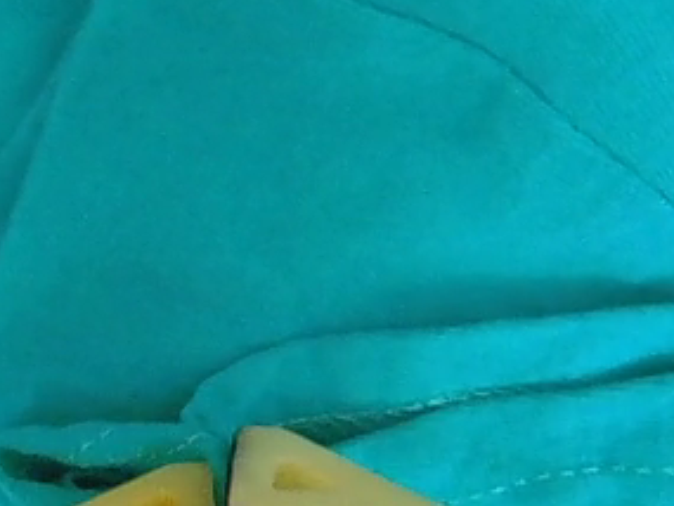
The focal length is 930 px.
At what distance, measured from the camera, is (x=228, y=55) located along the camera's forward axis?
87 millimetres

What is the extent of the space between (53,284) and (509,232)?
47mm

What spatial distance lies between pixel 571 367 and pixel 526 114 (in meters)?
0.030

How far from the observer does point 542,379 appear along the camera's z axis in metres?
0.106

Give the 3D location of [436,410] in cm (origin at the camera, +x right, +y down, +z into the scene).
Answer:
(1.1, 1.7, 10.7)

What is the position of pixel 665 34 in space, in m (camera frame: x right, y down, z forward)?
(0.030, -0.021, 0.090)

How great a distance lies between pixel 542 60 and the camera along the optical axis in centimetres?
8.9

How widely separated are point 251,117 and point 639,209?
0.039 m

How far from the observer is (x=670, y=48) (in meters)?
0.090

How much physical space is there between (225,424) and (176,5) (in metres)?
0.046

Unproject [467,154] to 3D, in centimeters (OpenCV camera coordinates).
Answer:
(1.2, -1.0, 9.2)

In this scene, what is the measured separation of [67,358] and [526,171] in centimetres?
5.2

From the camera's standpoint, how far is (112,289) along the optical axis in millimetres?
97

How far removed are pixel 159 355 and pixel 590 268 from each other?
46 millimetres

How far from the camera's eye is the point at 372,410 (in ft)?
0.345

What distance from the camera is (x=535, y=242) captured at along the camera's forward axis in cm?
9.7

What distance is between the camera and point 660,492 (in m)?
0.112

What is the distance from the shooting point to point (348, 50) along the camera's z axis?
0.087m
